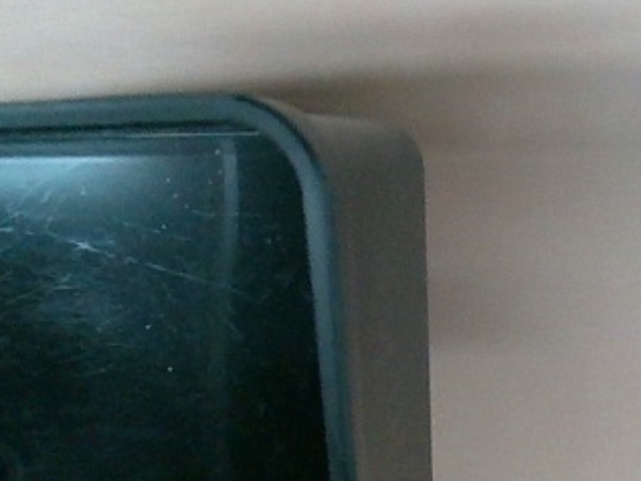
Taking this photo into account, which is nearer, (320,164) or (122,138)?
(320,164)

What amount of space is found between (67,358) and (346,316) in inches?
6.55

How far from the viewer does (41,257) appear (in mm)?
256

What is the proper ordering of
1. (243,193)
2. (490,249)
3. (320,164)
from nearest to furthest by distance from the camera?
(320,164) < (243,193) < (490,249)

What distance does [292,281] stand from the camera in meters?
0.229

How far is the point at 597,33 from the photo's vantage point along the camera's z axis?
29.3 cm

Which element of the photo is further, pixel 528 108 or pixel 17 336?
pixel 528 108

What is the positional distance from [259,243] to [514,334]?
0.151 m

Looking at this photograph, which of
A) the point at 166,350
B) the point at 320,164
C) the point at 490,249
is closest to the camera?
the point at 320,164

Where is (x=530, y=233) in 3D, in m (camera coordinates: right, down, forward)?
(0.088, -0.003, 0.321)

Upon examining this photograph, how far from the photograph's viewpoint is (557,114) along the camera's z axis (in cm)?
30.6

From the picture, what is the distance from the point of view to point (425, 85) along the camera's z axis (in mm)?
322

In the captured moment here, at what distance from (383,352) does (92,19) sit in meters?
0.272

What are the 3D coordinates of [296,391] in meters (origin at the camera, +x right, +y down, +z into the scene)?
(-0.007, 0.046, 0.236)

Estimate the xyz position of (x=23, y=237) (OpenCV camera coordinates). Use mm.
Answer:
(-91, 0, 255)

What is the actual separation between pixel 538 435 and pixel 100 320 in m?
0.200

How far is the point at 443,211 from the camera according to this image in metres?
0.333

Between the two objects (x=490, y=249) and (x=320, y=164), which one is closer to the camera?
(x=320, y=164)

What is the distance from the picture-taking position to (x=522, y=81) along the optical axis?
30.7 cm

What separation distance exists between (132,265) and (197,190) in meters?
0.033

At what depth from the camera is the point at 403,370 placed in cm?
16.9

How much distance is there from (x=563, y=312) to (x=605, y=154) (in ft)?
0.227

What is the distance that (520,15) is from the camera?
30.1 centimetres
